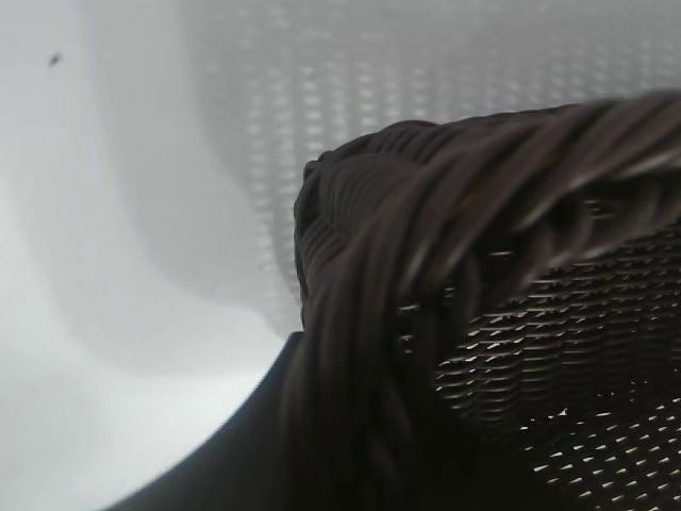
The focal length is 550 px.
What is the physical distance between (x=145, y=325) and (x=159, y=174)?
0.068 metres

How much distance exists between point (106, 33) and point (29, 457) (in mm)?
186

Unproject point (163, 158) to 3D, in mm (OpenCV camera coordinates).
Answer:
(-68, -31, 204)

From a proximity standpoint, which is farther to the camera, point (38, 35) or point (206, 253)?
point (206, 253)

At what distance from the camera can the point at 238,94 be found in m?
0.202

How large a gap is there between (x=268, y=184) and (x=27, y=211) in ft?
0.293

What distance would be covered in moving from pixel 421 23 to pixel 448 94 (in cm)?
2.9

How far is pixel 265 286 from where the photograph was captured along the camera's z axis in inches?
9.29

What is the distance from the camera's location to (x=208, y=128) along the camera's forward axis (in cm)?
20.3

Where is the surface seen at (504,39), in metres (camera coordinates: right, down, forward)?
(0.063, -0.080, 0.220)

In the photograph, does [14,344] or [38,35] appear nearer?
[38,35]

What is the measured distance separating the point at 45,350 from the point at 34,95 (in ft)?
0.343

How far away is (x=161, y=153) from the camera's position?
20.3 centimetres

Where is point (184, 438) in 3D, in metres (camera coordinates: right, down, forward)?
(-0.077, 0.093, 0.260)

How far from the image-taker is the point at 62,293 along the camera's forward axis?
22.1 centimetres

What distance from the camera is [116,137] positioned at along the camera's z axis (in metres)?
0.198

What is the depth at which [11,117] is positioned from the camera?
0.192 meters

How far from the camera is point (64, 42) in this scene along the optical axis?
0.186m

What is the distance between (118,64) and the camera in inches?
7.46

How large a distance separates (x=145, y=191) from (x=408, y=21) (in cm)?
11.8
